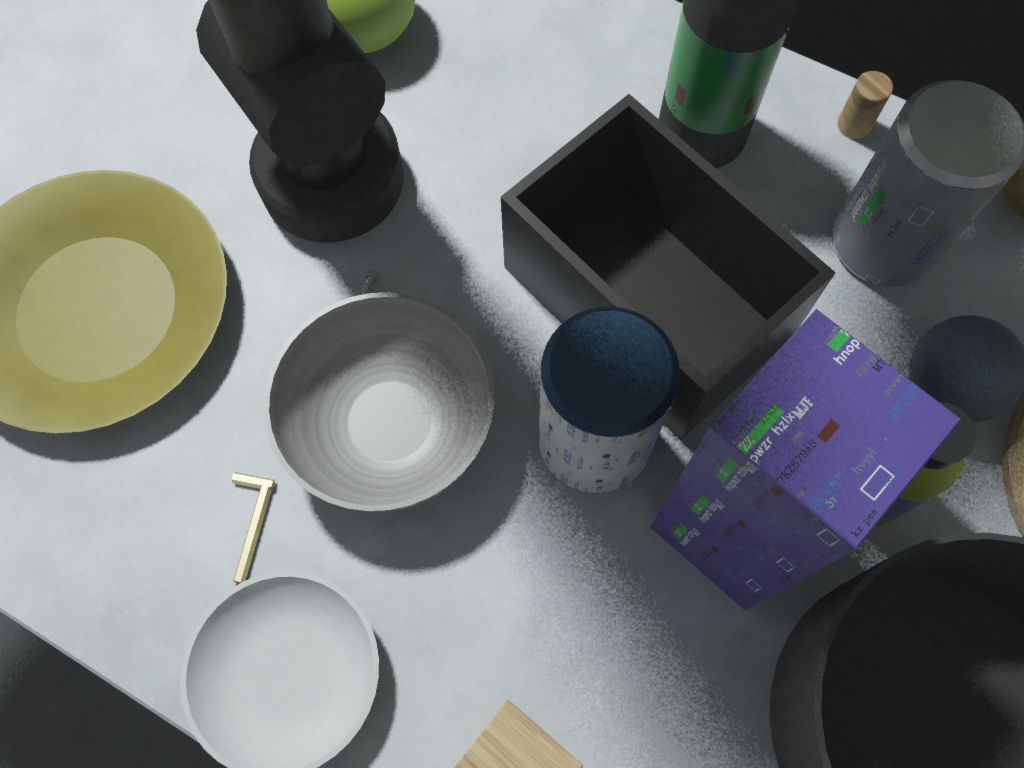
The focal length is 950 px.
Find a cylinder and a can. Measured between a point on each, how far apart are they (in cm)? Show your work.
Cylinder: at (865, 104), depth ~ 59.8 cm
Can: at (604, 397), depth ~ 44.4 cm
Gap in the image plane ~ 25.5 cm
Depth gap = 59.8 - 44.4 = 15.4 cm
Total distance = sqrt(gap in the image plane**2 + depth gap**2) = sqrt(25.5**2 + 15.4**2) = 29.8 cm
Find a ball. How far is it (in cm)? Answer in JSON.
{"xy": [970, 365], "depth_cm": 51.4}
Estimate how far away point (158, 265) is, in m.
0.604
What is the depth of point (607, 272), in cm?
59.8
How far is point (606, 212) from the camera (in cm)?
61.2
